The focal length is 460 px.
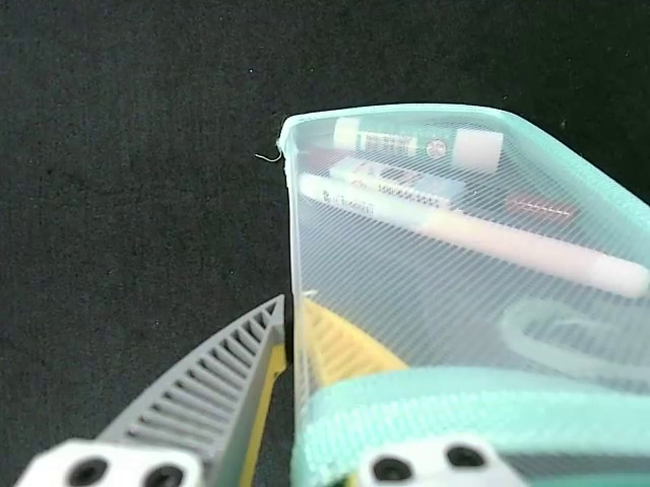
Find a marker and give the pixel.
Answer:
(478,239)

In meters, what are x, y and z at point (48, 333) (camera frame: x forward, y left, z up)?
(0.270, 0.162, -0.053)

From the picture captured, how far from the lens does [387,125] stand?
0.25 meters

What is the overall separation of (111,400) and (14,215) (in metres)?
0.12

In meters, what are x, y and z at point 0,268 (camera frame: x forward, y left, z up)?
(0.274, 0.194, -0.016)

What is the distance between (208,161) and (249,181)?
1.04 inches

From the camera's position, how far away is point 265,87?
261 millimetres

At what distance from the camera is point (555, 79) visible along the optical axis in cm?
24.5

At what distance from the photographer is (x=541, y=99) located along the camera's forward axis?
0.24 meters

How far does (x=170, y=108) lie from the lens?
0.874 feet

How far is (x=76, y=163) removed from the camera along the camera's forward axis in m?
0.27

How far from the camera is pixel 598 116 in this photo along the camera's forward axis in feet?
0.79

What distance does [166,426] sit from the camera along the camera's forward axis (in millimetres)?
92

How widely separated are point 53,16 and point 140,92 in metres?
0.07

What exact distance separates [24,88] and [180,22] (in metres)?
0.10
